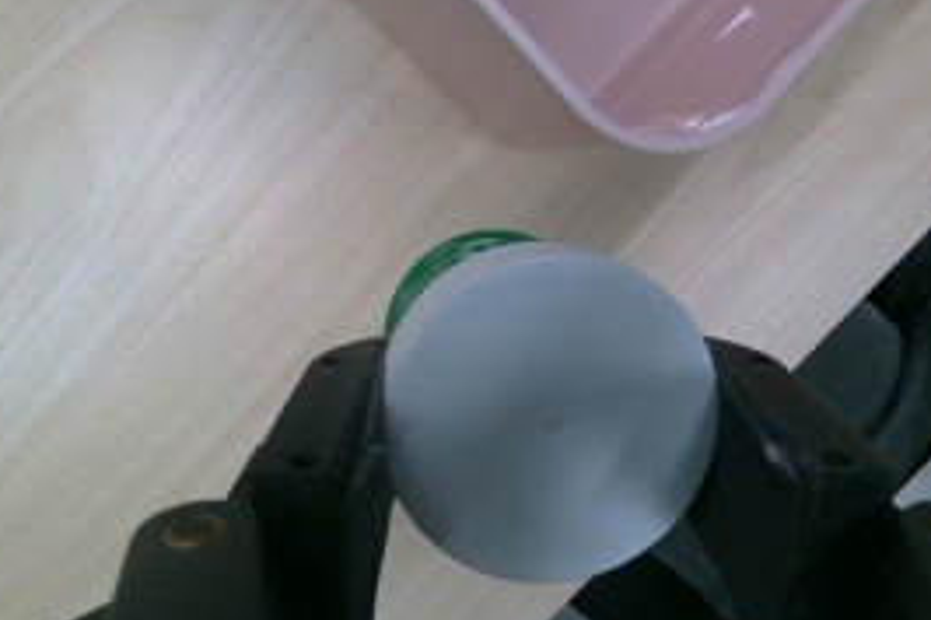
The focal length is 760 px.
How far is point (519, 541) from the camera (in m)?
0.092
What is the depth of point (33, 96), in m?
0.238
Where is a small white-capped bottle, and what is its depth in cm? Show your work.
Location: (547, 404)
Edge pixels: (549, 243), (549, 583)
Apparent span = 583 - 243 = 340 px
Real span ≈ 4.1 cm
Depth = focal length * real span / apparent span = 760 * 4.1 / 340 = 9.2 cm
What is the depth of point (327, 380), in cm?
9.2
